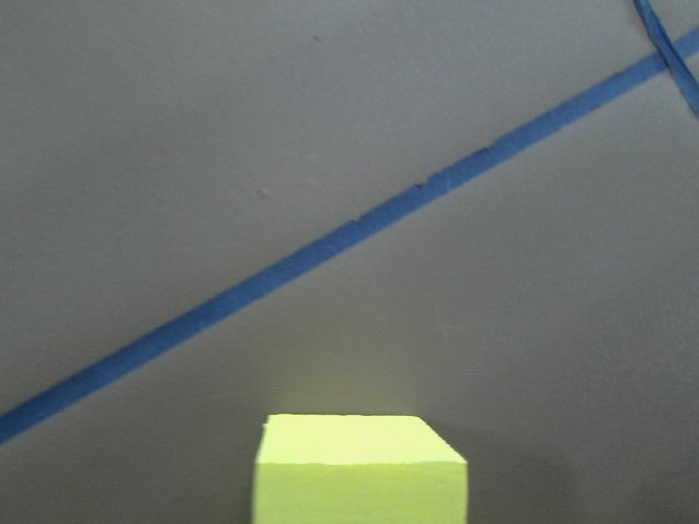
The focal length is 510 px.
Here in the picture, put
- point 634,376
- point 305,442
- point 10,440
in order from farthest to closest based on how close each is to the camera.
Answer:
point 634,376
point 10,440
point 305,442

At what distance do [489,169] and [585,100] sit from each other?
0.186 ft

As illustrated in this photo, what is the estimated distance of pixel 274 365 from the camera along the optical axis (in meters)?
0.204

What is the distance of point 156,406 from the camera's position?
0.648ft

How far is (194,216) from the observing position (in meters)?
0.206

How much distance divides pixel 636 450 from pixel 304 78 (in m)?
0.213

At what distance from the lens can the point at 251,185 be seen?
0.688 feet

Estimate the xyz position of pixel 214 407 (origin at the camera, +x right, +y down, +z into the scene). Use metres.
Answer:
(-0.053, 0.056, 0.200)

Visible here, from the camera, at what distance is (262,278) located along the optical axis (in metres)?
0.207

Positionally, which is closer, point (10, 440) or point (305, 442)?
point (305, 442)

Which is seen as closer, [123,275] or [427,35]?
[123,275]

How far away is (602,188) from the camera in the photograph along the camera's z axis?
0.742ft

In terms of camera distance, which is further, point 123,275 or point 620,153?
point 620,153

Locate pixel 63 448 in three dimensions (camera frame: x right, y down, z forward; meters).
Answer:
(-0.109, 0.070, 0.193)

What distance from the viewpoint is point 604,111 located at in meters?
0.230

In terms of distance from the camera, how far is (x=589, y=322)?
0.220 m

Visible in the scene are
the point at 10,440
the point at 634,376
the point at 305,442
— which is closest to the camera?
the point at 305,442

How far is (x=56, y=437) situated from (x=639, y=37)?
30.4 cm

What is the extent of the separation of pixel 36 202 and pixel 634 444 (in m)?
0.266

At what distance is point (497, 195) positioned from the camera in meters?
0.221

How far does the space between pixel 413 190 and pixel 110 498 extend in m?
0.171

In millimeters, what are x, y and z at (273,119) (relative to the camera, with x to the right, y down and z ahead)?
(-32, -61, 214)

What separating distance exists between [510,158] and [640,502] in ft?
0.515
